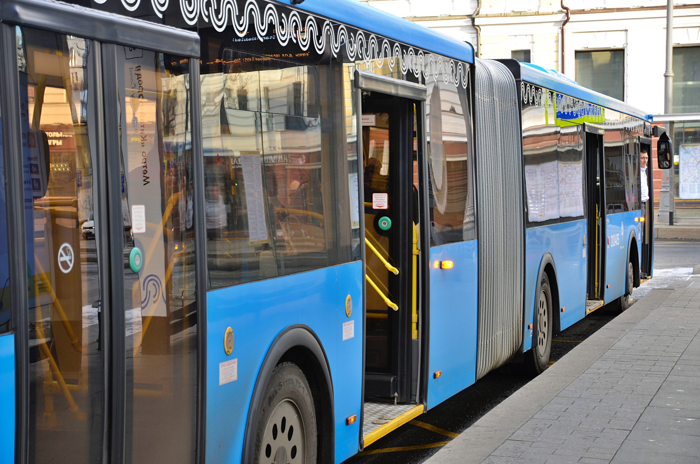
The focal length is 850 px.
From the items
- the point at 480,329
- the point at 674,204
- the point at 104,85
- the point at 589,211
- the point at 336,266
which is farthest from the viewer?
the point at 674,204

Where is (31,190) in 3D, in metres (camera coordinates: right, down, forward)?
(-0.96, -0.13, 2.58)

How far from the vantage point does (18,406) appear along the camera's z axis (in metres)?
2.49

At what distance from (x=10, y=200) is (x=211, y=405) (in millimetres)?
1271

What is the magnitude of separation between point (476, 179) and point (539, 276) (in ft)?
6.53

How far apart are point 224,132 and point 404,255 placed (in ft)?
7.87

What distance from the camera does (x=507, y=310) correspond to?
24.2ft

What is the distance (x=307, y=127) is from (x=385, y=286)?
1.87 meters

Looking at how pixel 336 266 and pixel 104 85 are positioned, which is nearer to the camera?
pixel 104 85

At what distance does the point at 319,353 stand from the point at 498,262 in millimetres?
3170

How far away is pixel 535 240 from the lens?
807 centimetres

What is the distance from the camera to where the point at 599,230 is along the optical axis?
10.9 m

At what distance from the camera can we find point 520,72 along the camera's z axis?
778 centimetres

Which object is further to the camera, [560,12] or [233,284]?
[560,12]

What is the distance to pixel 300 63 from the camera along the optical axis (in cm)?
413

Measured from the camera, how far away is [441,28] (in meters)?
31.5

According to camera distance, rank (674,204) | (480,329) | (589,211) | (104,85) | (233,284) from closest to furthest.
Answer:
(104,85) < (233,284) < (480,329) < (589,211) < (674,204)

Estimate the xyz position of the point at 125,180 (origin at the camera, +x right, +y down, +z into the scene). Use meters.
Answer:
(-0.78, -0.18, 2.95)

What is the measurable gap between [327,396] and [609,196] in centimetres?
775

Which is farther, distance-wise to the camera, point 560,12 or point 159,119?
point 560,12

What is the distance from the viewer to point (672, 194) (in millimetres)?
26484

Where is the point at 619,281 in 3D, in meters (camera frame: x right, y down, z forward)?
(3.77, 0.70, 11.92)

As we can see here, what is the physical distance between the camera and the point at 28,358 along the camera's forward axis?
253cm
